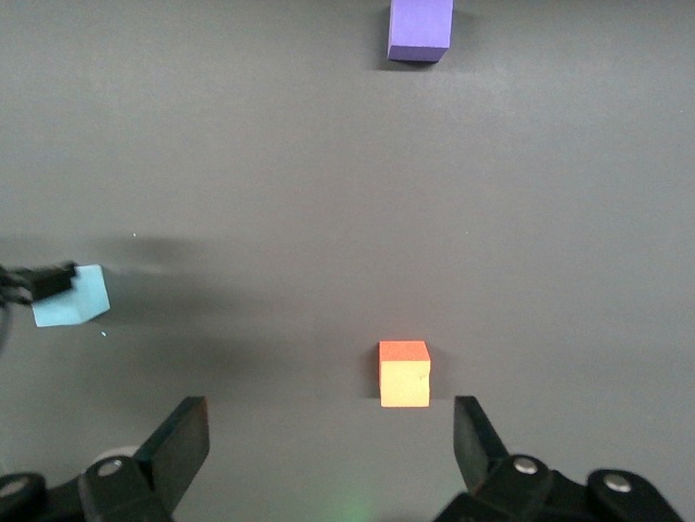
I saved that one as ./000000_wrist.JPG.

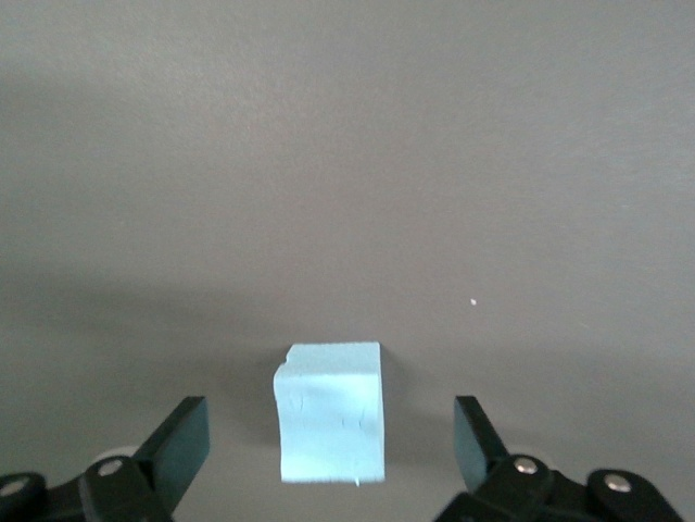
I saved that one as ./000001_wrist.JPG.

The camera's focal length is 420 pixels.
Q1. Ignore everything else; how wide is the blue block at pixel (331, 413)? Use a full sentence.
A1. The blue block at pixel (331, 413) measures 58 mm across.

